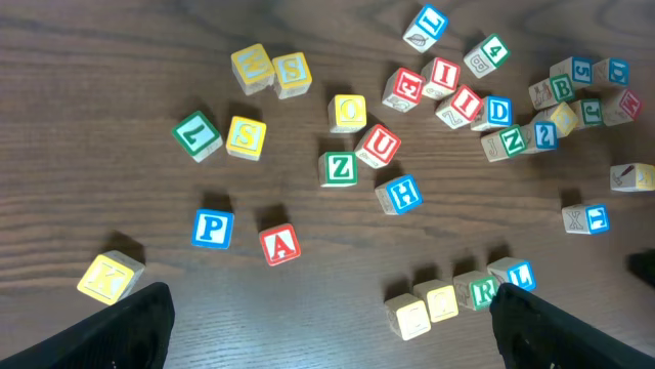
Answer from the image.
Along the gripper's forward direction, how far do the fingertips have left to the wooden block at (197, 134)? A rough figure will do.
20 centimetres.
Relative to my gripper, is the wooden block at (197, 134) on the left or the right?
I'm going with left.
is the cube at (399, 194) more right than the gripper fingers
Yes.
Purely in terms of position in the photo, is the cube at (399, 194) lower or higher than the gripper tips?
In the photo, the cube at (399, 194) appears higher than the gripper tips.
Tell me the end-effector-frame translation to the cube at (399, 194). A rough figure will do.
Go 7 centimetres right, 8 centimetres down and 21 centimetres forward.
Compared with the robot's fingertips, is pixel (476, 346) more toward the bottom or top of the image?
Pixel (476, 346) is closer to the bottom edge than the robot's fingertips.
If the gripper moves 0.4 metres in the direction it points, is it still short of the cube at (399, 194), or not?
No.
